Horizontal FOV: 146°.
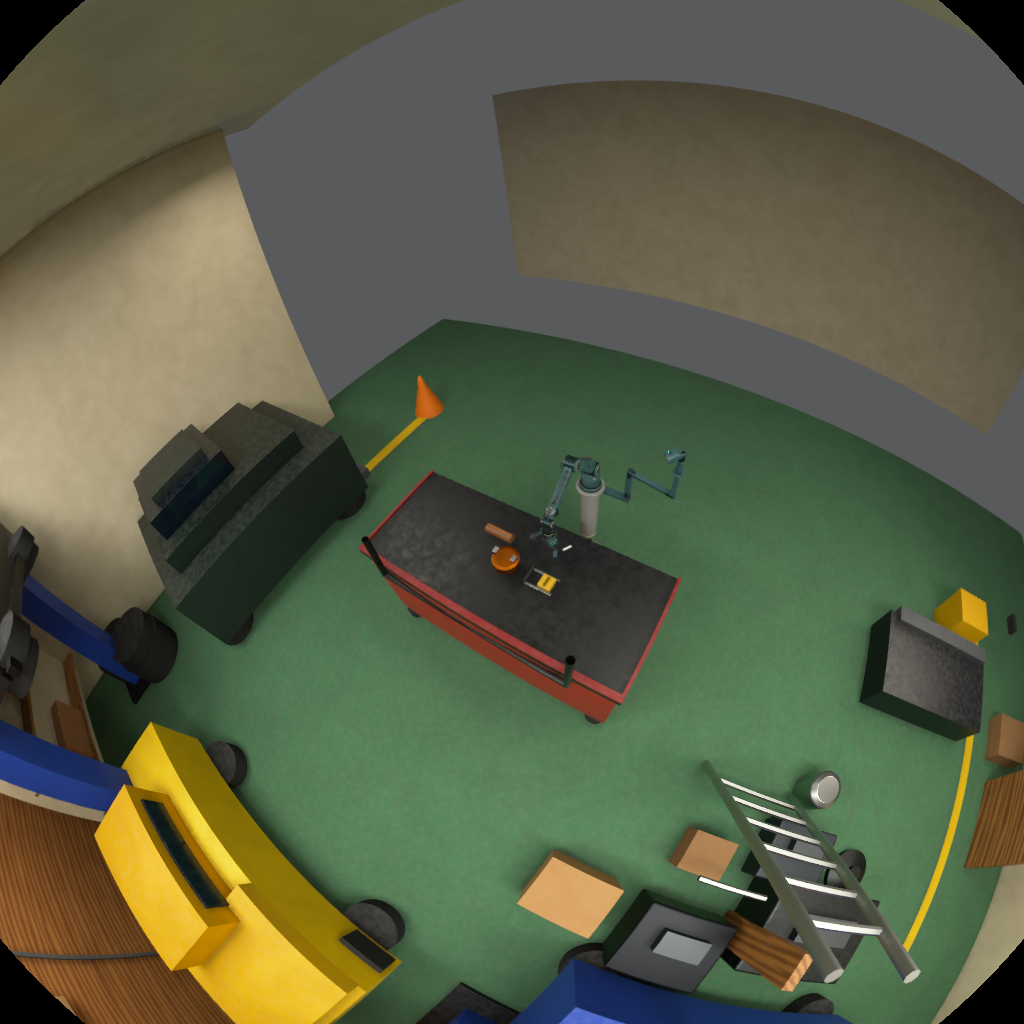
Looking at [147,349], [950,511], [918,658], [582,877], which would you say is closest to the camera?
[582,877]

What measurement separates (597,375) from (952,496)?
5.085 metres

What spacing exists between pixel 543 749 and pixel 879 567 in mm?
3377

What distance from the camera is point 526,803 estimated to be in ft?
6.726

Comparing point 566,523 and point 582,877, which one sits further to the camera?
point 566,523

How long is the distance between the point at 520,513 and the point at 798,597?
2.372m

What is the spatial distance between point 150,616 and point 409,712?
9.672ft

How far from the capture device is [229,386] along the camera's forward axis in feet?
11.307

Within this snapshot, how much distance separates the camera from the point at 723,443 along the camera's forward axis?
376.4cm

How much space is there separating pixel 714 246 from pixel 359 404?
6.045 metres

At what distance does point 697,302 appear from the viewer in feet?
19.308

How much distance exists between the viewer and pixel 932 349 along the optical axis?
136.86 inches

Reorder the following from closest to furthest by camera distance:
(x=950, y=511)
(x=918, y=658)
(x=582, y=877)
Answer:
1. (x=582, y=877)
2. (x=918, y=658)
3. (x=950, y=511)

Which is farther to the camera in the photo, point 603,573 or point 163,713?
point 163,713

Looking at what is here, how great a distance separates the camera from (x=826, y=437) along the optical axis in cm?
367.0

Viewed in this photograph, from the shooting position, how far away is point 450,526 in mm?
2396

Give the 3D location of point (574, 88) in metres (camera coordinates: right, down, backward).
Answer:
(1.012, -6.854, -3.837)

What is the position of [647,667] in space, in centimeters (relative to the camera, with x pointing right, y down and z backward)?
(93.4, 107.1, -252.2)

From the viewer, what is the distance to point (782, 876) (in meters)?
0.716

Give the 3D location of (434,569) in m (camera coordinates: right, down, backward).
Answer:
(-0.436, 0.323, -2.217)

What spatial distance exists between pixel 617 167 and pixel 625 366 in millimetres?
3806

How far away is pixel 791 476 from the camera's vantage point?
3385 millimetres

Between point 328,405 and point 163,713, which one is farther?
point 328,405
